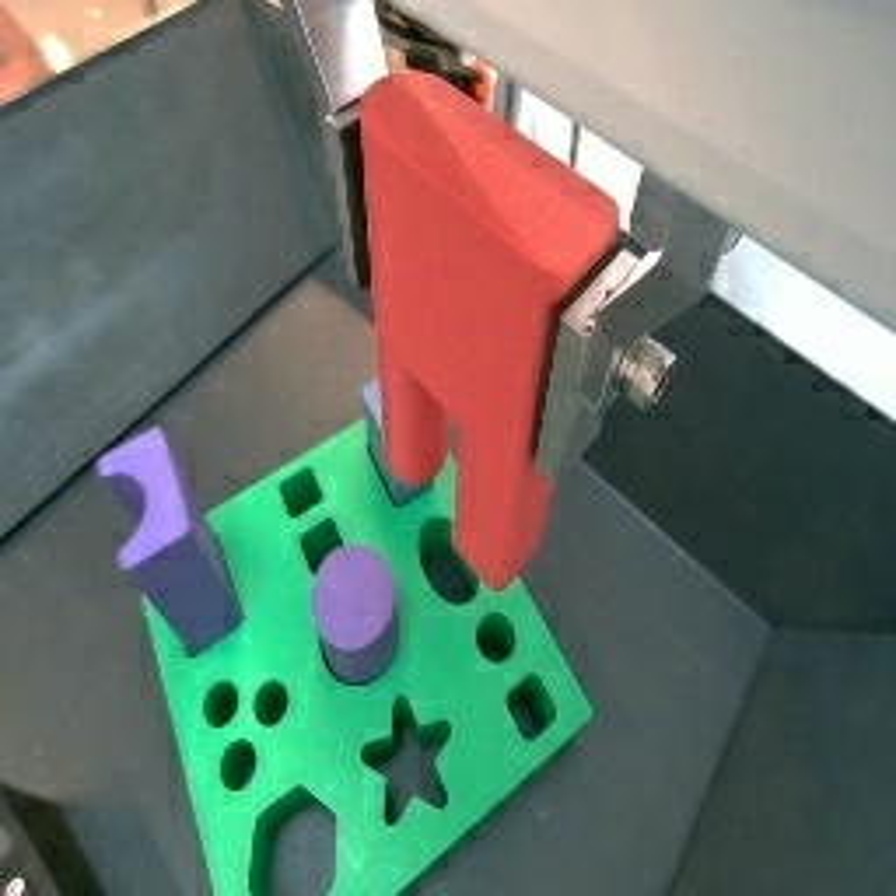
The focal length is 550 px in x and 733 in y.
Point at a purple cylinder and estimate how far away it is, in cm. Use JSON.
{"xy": [351, 603], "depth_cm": 31.9}
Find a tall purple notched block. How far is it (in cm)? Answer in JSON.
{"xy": [173, 554], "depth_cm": 28.6}
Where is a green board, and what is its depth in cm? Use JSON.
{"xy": [267, 736], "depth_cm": 33.4}
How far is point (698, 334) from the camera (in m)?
0.358
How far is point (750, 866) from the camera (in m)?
0.323
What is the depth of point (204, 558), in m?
0.304
